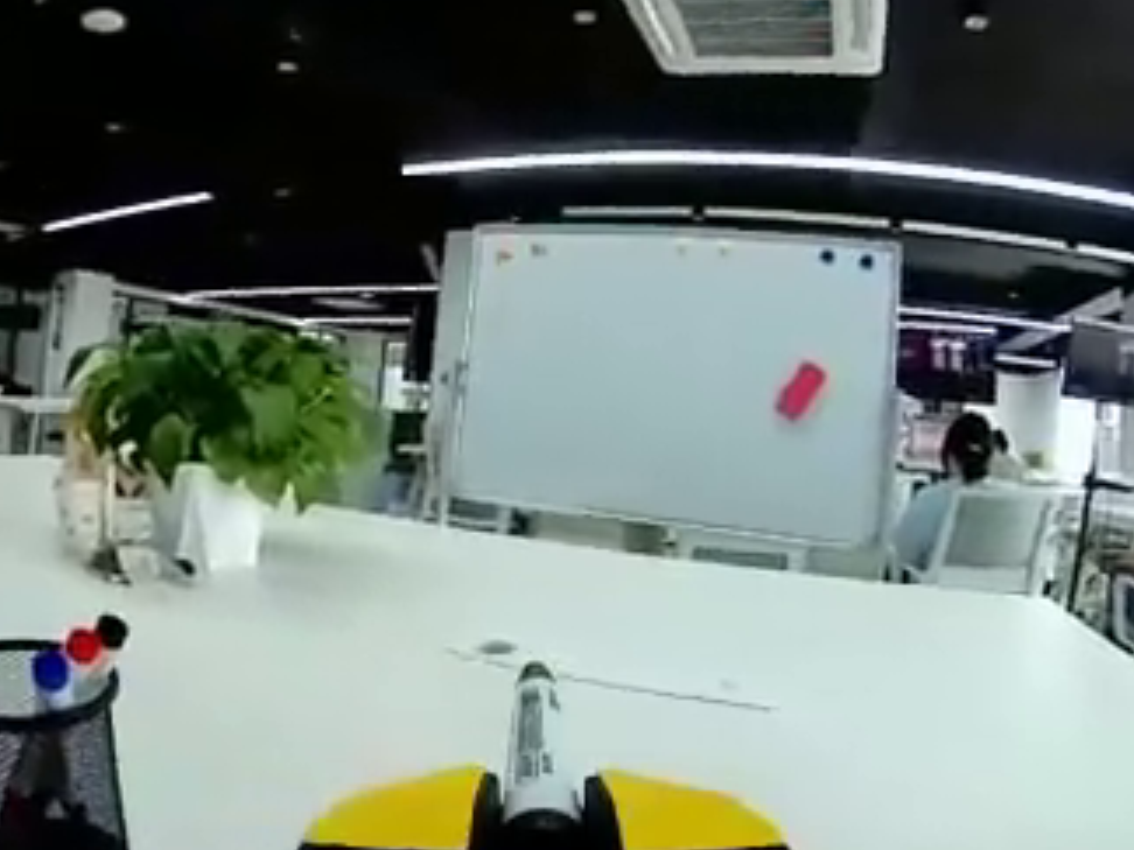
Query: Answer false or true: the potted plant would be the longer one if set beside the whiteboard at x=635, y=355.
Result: False
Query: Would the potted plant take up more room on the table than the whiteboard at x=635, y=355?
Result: No
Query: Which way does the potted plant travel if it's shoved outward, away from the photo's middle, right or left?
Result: Left
